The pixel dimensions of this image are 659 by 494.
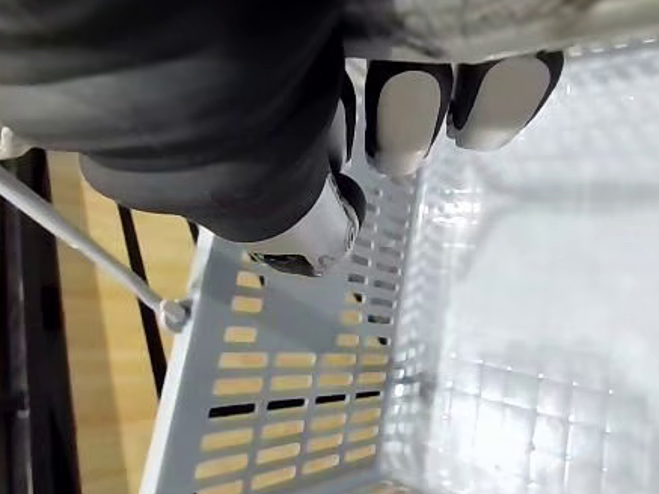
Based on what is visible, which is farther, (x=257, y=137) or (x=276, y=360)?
(x=276, y=360)

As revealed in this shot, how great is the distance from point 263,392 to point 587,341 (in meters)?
0.200

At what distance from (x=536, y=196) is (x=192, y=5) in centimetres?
31.2

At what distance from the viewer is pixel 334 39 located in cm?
6.6

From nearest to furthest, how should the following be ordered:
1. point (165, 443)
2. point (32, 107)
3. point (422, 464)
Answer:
point (32, 107) < point (165, 443) < point (422, 464)

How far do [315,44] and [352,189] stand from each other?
4.6 cm

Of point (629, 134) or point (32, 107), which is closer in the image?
point (32, 107)

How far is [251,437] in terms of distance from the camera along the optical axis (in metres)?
0.265

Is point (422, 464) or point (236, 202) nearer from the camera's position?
point (236, 202)

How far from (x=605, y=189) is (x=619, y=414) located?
13.7 cm

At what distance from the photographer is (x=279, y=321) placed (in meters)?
0.272

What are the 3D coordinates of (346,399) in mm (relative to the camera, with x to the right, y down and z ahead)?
(11, 107, 325)

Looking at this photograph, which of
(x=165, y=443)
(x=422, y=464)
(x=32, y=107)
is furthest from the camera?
(x=422, y=464)

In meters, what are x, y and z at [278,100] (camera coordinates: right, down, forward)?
(-0.007, -0.020, 0.060)

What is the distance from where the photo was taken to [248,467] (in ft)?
0.864

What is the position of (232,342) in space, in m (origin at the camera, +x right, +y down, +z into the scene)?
(-0.053, 0.052, 0.252)

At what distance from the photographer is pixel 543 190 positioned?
0.314 m

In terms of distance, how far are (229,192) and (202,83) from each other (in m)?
0.019

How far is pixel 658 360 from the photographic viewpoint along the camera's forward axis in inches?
10.44

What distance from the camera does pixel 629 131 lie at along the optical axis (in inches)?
11.37

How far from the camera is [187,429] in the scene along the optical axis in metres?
0.235

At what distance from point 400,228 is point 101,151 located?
30.6 cm

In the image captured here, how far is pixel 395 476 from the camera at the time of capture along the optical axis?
333 millimetres
